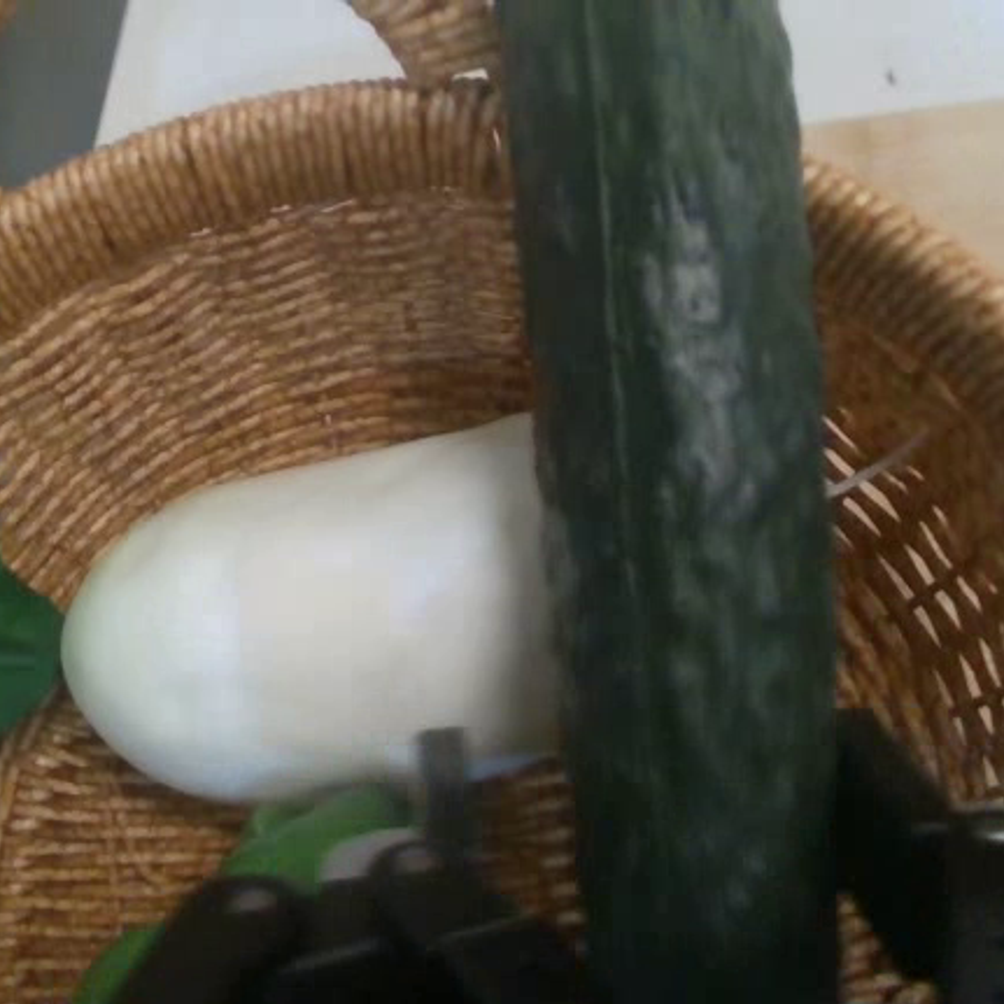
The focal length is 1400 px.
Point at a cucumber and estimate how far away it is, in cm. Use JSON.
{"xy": [665, 262], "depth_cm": 17.6}
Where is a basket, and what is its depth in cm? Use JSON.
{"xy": [262, 285], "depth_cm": 26.0}
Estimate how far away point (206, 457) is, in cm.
28.0
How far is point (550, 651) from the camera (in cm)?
21.6
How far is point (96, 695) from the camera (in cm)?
23.4
